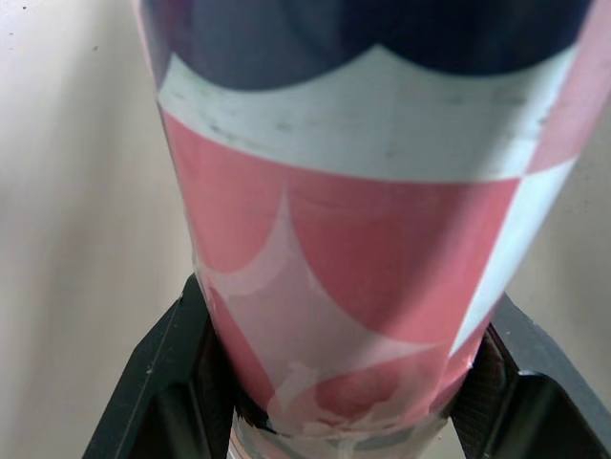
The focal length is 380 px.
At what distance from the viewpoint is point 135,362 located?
6.2 cm

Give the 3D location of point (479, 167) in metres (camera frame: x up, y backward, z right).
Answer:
(0.008, -0.046, 0.021)

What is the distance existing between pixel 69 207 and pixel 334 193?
15.5 centimetres

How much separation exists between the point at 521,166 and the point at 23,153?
0.204m

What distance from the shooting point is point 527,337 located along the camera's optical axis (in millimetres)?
64

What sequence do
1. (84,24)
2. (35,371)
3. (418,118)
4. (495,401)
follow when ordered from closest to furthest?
(418,118) < (495,401) < (35,371) < (84,24)

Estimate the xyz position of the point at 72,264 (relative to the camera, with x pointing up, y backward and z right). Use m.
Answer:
(-0.014, -0.149, -0.095)

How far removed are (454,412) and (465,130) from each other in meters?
0.057

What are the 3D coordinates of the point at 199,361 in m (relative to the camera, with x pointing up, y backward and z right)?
(-0.021, -0.060, -0.018)

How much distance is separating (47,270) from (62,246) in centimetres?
1.1

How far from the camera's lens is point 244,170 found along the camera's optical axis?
0.161 ft

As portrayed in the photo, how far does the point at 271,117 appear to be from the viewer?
4.4 cm

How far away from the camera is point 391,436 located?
63 mm

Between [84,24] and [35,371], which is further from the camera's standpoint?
[84,24]

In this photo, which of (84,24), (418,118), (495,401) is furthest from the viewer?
(84,24)

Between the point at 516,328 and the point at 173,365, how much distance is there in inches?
2.31

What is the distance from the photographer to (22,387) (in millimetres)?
133

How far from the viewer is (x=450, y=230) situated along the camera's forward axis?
50 mm

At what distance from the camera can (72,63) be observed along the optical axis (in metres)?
0.188

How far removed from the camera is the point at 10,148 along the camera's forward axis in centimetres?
17.4

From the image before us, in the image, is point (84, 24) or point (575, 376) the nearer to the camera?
point (575, 376)
